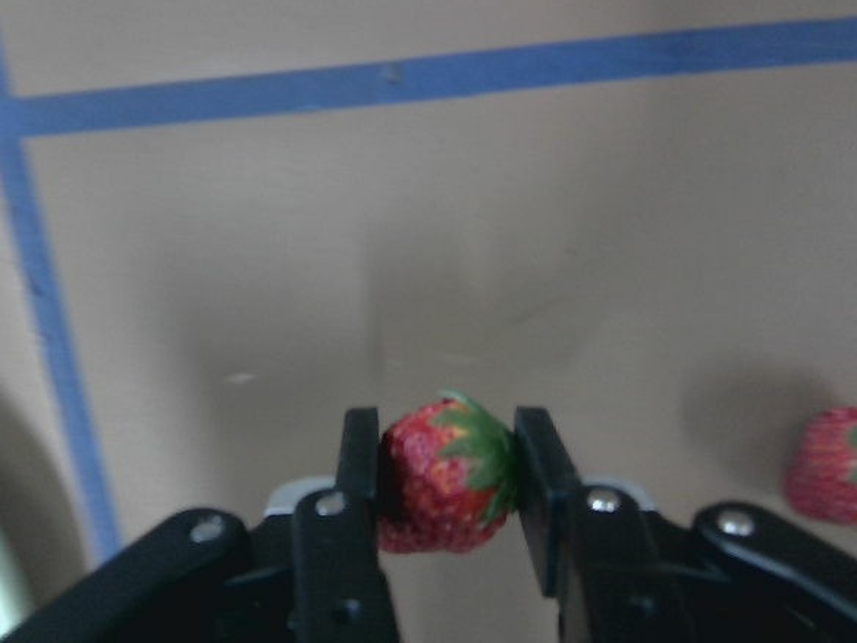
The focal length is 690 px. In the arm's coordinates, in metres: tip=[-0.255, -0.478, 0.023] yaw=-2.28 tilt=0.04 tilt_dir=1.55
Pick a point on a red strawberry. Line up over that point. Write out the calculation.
Red strawberry: at (442, 474)
Spot straight below the gripper: (448, 454)
Gap right in the picture ≈ -0.002 m
Gap up in the picture ≈ 0.007 m (as if seen from straight overhead; perspective puts the point's pixel below the landing spot)
Picture right, in the arm's axes = (cos(yaw), sin(yaw)) = (cos(-2.28), sin(-2.28)) = (-0.651, -0.759)
Picture up, in the arm's axes = (-sin(yaw), cos(yaw)) = (0.759, -0.651)
Move = gap right * picture right + gap up * picture up = -0.002 * (-0.651, -0.759) + 0.007 * (0.759, -0.651) = (0.007, -0.003) m
New position = tip + move = (-0.255, -0.478) + (0.007, -0.003) = (-0.248, -0.481) m
Length of the move = sqrt(0.007^2 + (-0.003)^2) = 0.008 m
Lined up already (within 0.02 m)? 0.008 < 0.02, so yes
